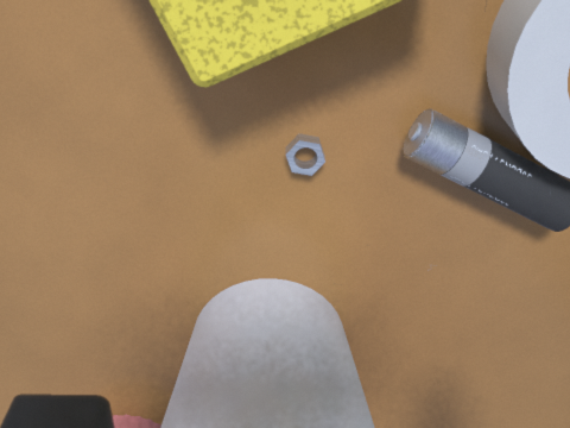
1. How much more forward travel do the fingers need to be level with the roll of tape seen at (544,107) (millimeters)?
The roll of tape seen at (544,107): 85 millimeters.
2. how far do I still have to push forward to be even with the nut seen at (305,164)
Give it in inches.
Something like 3.9 inches.
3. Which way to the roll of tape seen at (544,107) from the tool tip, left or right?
That's right.
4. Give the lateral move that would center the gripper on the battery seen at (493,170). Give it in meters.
From here, 0.041 meters right.
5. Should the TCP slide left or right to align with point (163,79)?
Left!
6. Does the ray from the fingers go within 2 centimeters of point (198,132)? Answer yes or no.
no
